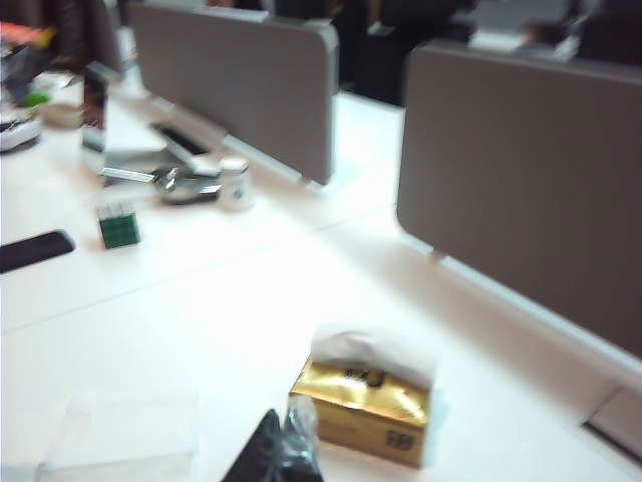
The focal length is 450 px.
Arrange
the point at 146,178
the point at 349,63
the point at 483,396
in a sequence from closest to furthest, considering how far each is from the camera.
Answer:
the point at 483,396
the point at 146,178
the point at 349,63

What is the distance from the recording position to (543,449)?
1.506 ft

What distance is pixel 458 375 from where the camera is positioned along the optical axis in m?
0.544

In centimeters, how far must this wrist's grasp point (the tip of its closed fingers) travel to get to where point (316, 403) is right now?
36.1

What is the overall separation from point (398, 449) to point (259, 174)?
793mm

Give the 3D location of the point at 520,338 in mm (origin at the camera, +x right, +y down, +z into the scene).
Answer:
(254, 131, 603)

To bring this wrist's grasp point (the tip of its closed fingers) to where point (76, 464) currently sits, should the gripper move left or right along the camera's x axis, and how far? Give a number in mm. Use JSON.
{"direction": "left", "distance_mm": 225}

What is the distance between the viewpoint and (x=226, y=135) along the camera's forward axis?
4.258ft

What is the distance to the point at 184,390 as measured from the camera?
51.6 centimetres

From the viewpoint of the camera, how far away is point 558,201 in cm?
55.6

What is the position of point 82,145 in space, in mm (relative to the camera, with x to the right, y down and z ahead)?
(-577, -223, 1085)

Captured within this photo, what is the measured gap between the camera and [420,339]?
0.597m

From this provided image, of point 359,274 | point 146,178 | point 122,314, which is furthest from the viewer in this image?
point 146,178

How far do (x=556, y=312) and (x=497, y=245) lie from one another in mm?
116

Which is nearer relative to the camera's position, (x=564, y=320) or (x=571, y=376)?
(x=571, y=376)

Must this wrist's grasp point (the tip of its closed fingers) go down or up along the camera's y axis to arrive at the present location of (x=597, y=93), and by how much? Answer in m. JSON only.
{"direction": "up", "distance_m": 0.191}

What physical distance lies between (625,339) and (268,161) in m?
0.874

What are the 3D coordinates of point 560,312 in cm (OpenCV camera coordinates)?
(30.8, 9.7, 60.6)

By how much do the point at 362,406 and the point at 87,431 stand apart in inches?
10.98

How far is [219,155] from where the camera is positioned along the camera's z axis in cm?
120.3

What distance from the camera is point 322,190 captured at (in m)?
1.022

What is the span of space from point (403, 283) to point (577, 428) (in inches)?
11.79

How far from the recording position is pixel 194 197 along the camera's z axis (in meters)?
0.949

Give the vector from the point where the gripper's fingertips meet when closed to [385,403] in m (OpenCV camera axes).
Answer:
(0.064, 0.116, 0.333)

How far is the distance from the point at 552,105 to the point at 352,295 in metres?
0.358

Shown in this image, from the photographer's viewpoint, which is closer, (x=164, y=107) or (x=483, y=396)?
(x=483, y=396)

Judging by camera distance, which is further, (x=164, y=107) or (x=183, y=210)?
(x=164, y=107)
